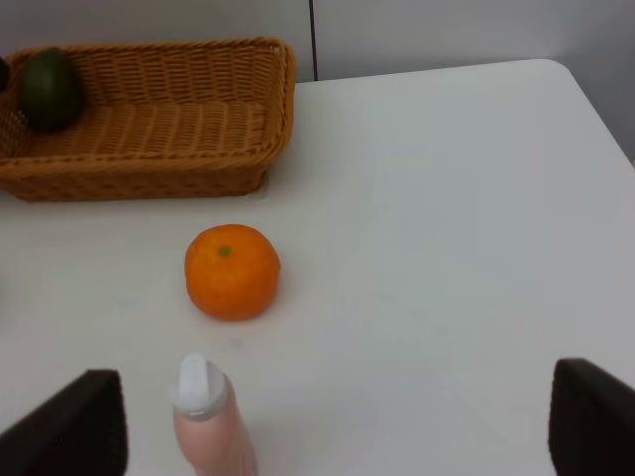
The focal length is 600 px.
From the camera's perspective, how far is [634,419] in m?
0.091

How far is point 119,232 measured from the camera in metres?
0.538

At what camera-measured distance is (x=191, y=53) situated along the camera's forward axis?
2.012ft

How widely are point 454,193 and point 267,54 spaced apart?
23.6 centimetres

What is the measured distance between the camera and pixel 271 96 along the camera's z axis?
0.610m

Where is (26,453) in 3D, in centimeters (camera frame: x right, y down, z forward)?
(-4.1, 3.1, 8.6)

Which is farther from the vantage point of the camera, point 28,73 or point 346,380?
point 28,73

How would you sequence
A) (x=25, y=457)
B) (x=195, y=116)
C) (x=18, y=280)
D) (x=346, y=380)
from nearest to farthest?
(x=25, y=457), (x=346, y=380), (x=18, y=280), (x=195, y=116)

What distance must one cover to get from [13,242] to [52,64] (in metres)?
0.181

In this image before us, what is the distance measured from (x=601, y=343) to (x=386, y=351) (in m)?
0.152

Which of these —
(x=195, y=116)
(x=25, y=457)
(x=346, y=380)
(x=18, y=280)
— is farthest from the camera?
(x=195, y=116)

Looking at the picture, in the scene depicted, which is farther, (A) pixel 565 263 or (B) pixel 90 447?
(A) pixel 565 263

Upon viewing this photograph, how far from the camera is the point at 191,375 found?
1.009 ft

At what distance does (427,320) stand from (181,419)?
212mm

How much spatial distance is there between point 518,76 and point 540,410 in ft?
1.280

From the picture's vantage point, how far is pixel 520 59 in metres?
0.678

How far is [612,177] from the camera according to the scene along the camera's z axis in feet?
1.785

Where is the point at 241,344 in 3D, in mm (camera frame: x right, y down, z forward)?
(-57, 80, 451)

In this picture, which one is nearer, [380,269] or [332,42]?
[380,269]

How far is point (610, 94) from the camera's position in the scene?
0.710 meters

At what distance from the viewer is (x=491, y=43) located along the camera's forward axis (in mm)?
665

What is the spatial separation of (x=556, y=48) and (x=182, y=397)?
569 millimetres

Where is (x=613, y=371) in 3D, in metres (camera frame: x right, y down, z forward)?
(0.204, 0.092, 0.418)
